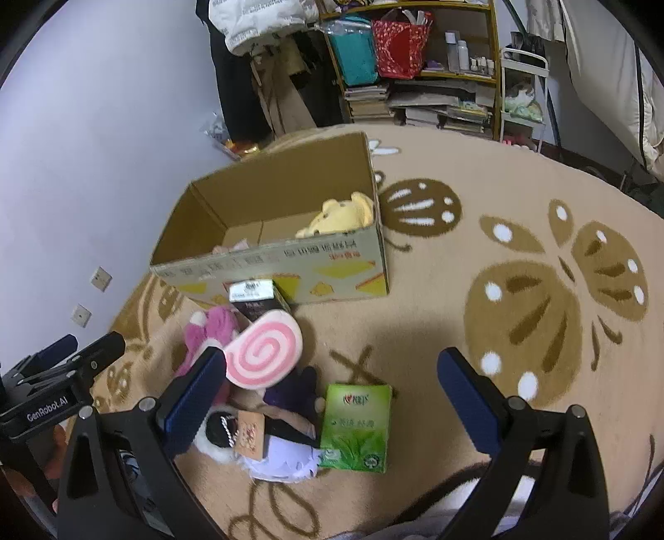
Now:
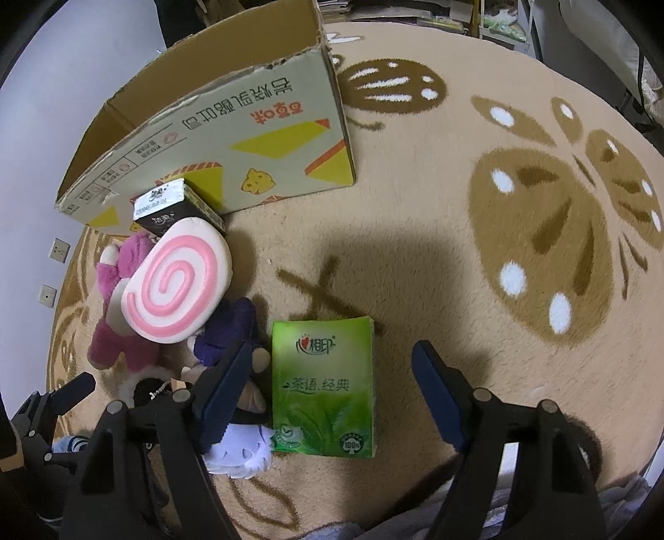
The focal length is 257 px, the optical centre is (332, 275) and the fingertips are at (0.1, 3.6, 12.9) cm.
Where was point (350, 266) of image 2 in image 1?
[379, 353]
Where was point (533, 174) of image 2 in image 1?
[519, 282]
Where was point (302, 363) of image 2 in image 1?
[345, 410]
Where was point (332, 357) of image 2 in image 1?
[365, 407]
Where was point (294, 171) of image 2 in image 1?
[348, 286]
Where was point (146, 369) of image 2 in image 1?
[220, 405]
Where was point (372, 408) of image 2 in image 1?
[386, 441]
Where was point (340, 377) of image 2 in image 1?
[369, 419]
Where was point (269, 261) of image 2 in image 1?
[324, 343]
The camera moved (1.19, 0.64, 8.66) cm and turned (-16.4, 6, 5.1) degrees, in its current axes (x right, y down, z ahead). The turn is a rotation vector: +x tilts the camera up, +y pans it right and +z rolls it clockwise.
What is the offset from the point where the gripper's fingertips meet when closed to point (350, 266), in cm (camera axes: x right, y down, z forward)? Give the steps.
In image 1: (379, 353)
Lens distortion: small
With the camera's turn undone = (379, 353) rotated by (16.4, -6, -5.1) degrees = (353, 274)
Disparity in y = 274 - 266 = 8 px, too small to triangulate
Depth ≈ 16.2 cm
Right of the camera = (x - centre x) * depth / focal length = (350 - 332) * 16.2 / 257 = 1.1 cm
Down from the camera = (y - centre y) * depth / focal length = (266 - 275) * 16.2 / 257 = -0.6 cm
From the fingertips = (right, down, depth) - fingertips = (1.1, -0.6, 16.2) - (0.1, 3.6, 12.9) = (1.0, -4.2, 3.3) cm
Is that point where the fingertips would close? no
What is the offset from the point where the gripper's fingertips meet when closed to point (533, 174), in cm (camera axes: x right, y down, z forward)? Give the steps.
In image 1: (519, 282)
Lens distortion: too large to triangulate
Depth ≈ 15.0 cm
Right of the camera ≈ 16.6 cm
Down from the camera ≈ -8.4 cm
From the fingertips = (right, down, depth) - fingertips = (16.6, -8.4, 15.0) - (0.1, 3.6, 12.9) = (16.5, -12.0, 2.1) cm
Is that point where the fingertips would close? no
